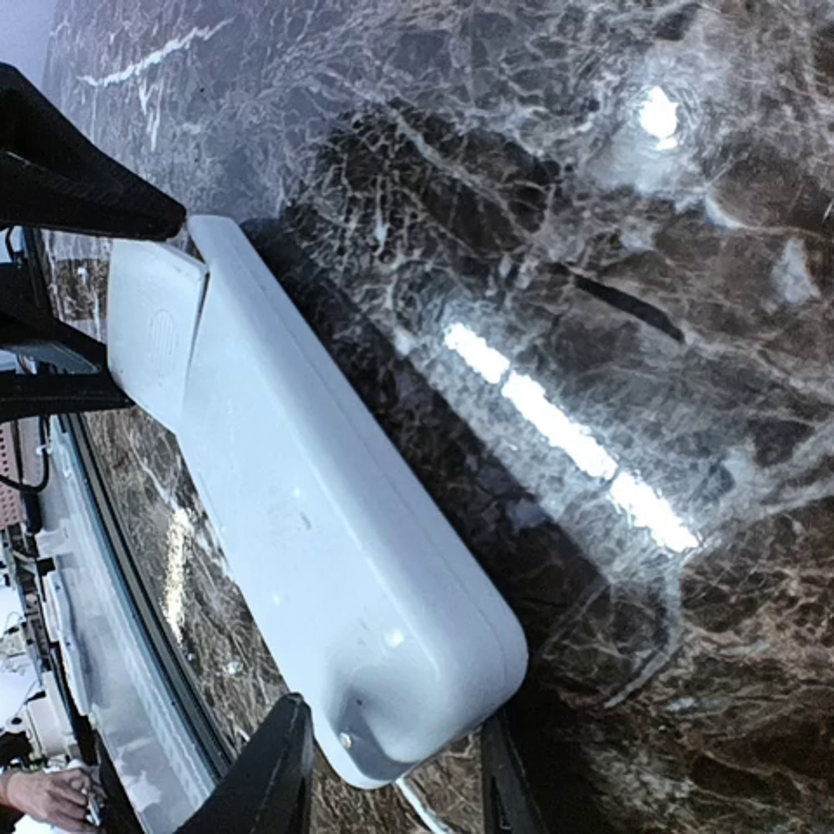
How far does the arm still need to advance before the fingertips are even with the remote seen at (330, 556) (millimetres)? 11 mm
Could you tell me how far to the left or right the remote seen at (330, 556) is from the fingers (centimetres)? Left: 1.1 cm
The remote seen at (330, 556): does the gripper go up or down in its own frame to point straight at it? Up
